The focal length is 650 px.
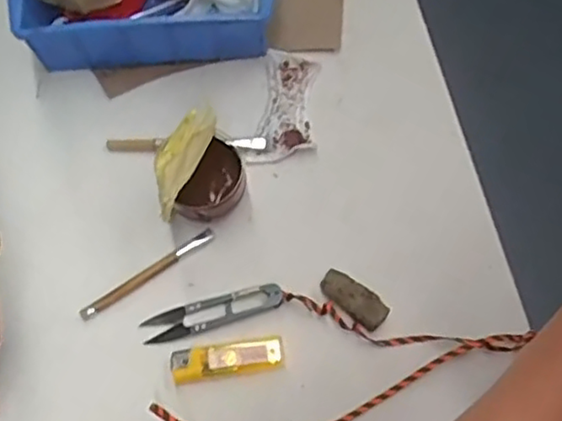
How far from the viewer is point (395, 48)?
21.81 inches

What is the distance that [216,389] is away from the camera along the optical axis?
0.459 m

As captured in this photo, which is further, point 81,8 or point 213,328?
point 81,8

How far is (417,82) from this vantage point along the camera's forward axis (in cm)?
54.7

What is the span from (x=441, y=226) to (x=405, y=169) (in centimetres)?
5.4

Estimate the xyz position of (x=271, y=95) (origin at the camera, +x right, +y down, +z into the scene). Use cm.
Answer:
(-0.8, -9.4, 53.7)

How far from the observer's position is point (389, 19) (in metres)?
0.559

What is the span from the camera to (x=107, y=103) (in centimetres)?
53.7

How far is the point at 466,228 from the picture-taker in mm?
503

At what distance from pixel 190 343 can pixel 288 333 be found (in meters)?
0.071

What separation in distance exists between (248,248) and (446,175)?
0.548ft

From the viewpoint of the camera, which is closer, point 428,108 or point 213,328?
point 213,328

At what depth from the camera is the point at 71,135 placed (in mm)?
524

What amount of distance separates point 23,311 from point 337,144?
267 mm

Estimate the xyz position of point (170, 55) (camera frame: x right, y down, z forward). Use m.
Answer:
(-0.089, -0.125, 0.532)

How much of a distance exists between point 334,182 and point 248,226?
0.254ft

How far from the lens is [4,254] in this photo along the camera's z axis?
48.9 cm

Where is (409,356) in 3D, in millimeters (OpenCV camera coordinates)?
(91, 104, 463)

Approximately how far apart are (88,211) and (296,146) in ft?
0.554

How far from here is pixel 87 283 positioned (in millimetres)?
487

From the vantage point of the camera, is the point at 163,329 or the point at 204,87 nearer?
the point at 163,329
